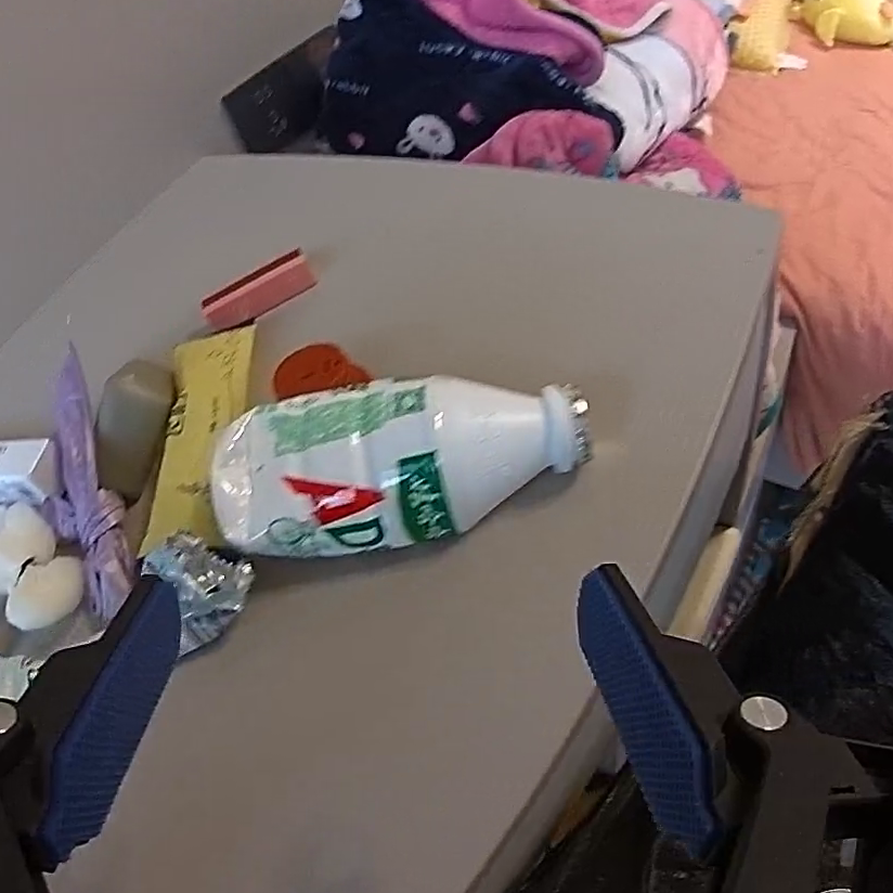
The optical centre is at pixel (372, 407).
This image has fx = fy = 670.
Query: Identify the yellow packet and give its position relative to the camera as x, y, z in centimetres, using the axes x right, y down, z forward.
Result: (-8.3, -2.1, 32.1)
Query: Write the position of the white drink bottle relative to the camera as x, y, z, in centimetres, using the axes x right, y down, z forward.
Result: (0.2, 1.9, 23.1)
